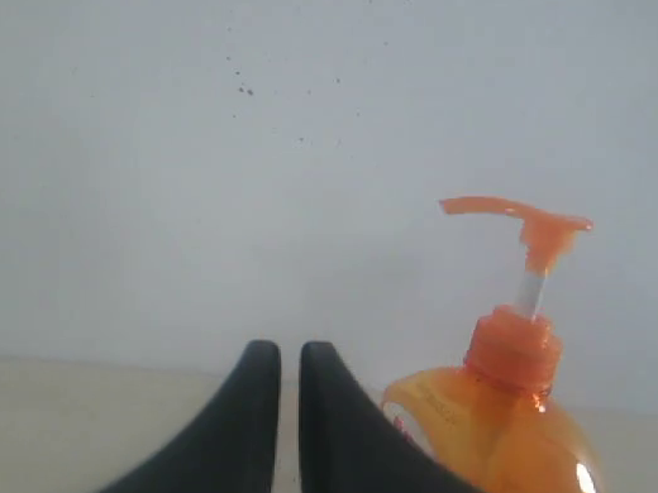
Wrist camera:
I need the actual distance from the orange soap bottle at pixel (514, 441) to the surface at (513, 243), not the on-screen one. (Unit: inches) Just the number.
19.8

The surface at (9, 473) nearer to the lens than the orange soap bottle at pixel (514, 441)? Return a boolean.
False

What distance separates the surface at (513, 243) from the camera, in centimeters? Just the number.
73.9

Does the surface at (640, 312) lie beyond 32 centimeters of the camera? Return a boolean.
True

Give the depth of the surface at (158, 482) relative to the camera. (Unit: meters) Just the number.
0.067

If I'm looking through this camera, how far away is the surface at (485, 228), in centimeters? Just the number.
72.8

